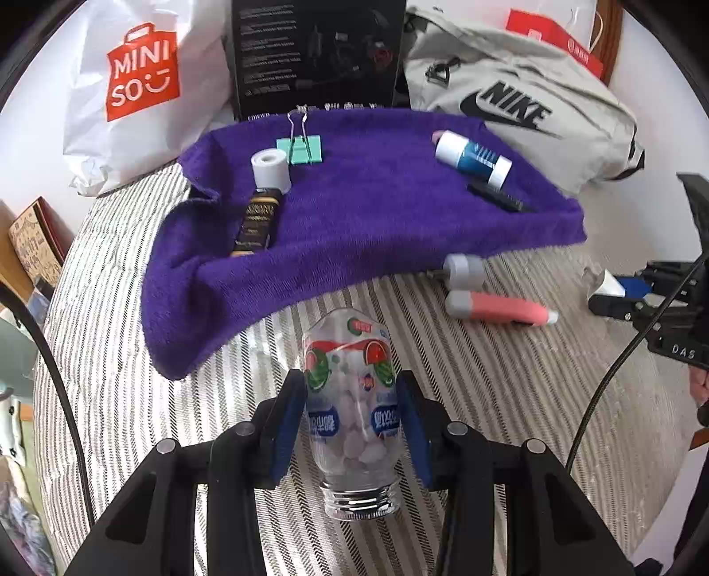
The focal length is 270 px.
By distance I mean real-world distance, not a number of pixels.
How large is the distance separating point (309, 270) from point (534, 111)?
1.154 feet

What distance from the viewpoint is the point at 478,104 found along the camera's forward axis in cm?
25.2

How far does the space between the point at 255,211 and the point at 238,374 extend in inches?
4.40

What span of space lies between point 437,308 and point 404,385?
74 millimetres

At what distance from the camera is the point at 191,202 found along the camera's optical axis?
0.462 feet

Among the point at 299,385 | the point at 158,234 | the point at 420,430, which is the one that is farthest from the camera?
the point at 158,234

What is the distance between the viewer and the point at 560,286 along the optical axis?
0.178 metres

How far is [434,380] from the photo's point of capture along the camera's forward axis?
0.137 m

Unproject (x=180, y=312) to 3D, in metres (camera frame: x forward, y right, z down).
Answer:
(0.109, -0.079, 0.002)

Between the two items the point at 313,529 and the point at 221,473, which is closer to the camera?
the point at 221,473

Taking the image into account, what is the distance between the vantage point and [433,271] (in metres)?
0.171

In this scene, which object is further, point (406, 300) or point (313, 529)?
point (406, 300)

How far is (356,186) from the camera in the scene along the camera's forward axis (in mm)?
211

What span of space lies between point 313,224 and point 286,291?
0.063 metres

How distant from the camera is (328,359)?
0.308ft

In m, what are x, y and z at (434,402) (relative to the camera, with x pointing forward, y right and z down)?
(0.092, 0.031, 0.035)

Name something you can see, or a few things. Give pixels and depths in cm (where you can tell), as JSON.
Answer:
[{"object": "white tape roll", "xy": [269, 170], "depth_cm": 18.0}, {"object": "pink tube", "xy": [501, 307], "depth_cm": 15.0}, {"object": "clear candy bottle", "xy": [350, 399]}, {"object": "white Miniso bag", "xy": [132, 88]}, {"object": "grey cap", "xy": [463, 268], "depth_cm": 15.2}, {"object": "green binder clip", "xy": [301, 148], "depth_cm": 21.9}]

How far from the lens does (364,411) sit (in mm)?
86
